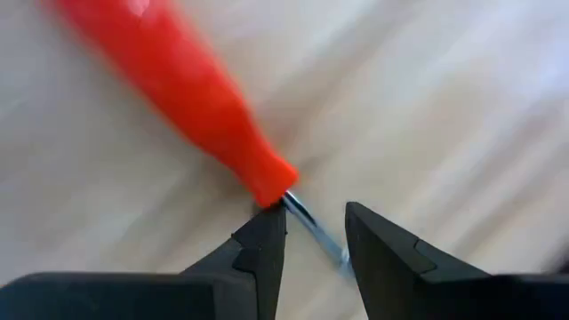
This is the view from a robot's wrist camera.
Less than 3 centimetres from the camera: is that where the red-handled screwdriver at (192, 98) is?
Answer:
No.
Pick the nearer of the spot at pixel (368, 57) and the spot at pixel (123, 105).
Answer:
The spot at pixel (123, 105).
Compare the depth of the spot at pixel (229, 260) and the spot at pixel (281, 110). Which is farther?
Answer:
The spot at pixel (281, 110).
Is the spot at pixel (229, 30) further back in the scene than the spot at pixel (532, 200)?
Answer:
No.
Q: distance between the red-handled screwdriver at (192, 98) and the spot at pixel (229, 260)? Spell it out.
Answer:
Four centimetres.
Depth to the spot at pixel (441, 166), please. Spell it out.
Answer:
Thirteen centimetres.
